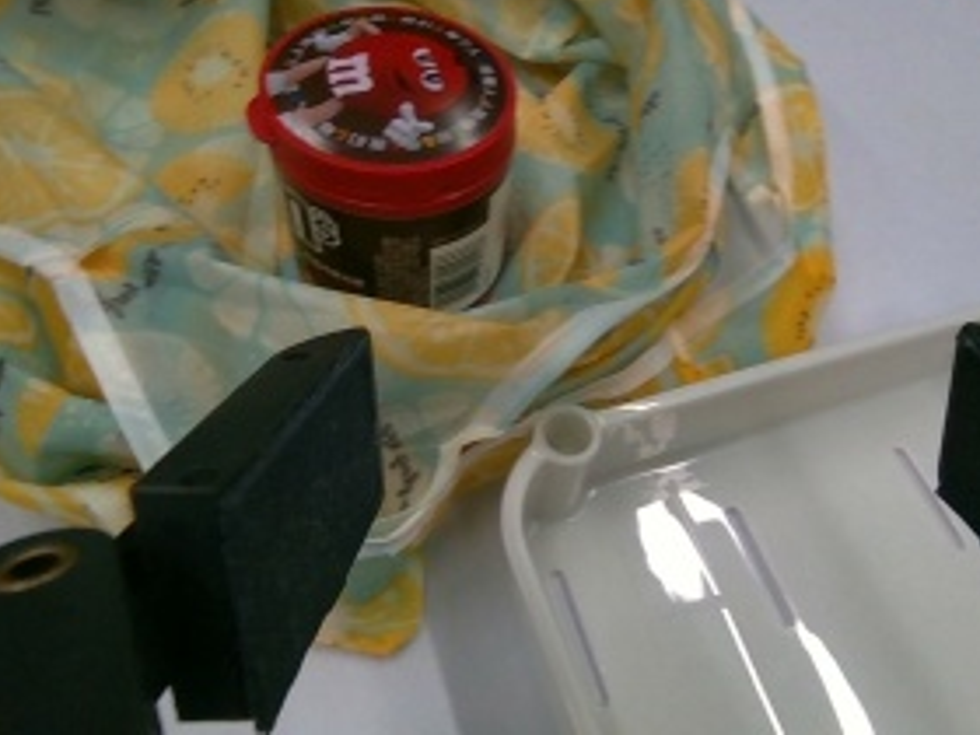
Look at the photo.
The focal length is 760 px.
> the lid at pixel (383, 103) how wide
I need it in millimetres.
64
